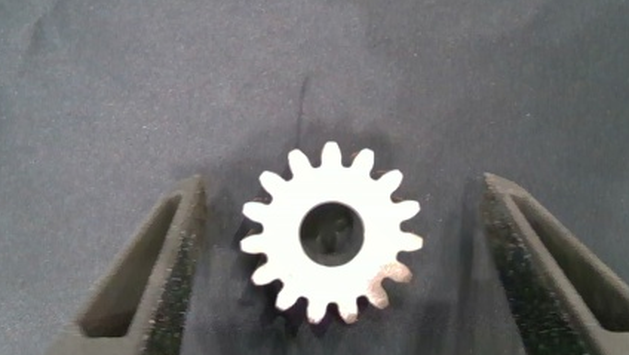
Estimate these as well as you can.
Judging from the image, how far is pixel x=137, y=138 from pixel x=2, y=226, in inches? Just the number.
1.8
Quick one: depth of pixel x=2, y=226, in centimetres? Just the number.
13.3
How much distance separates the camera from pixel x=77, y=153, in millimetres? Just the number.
134
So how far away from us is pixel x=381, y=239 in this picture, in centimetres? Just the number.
11.1
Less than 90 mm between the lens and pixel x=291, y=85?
No.
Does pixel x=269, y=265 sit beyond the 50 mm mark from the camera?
Yes.
